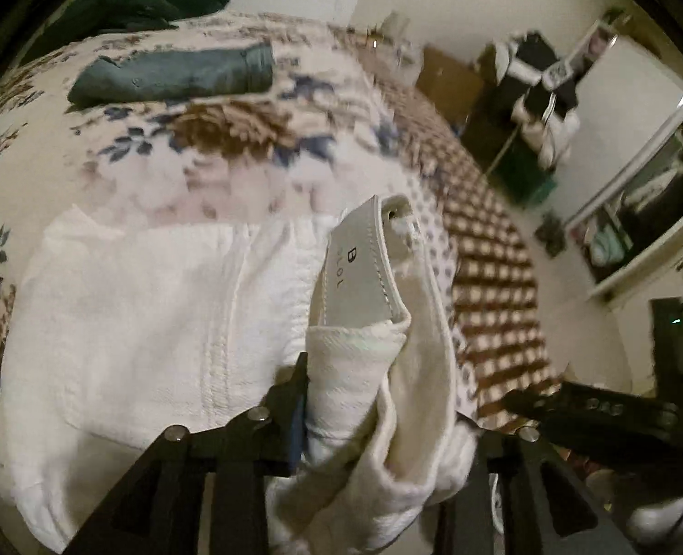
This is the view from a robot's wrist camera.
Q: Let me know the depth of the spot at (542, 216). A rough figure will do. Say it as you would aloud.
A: two hundred twelve centimetres
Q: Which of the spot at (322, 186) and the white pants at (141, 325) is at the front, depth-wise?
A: the white pants at (141, 325)
